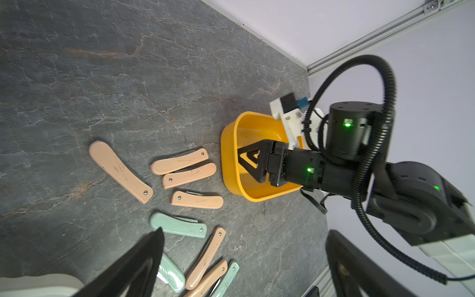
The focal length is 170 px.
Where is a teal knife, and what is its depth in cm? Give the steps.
Pixel: (182, 226)
Opposite edges: (150, 219), (206, 231)
Apparent span = √((206 − 150)² + (231 − 219)²) = 57 px
Actual span ≈ 9.7 cm
Depth = focal length × actual span ÷ apparent span = 170 × 9.7 ÷ 57 = 28.9 cm
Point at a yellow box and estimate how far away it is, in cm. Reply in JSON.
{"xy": [254, 127], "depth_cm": 41.6}
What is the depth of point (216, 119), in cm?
35.8
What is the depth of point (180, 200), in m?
0.275
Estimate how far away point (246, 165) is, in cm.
28.8
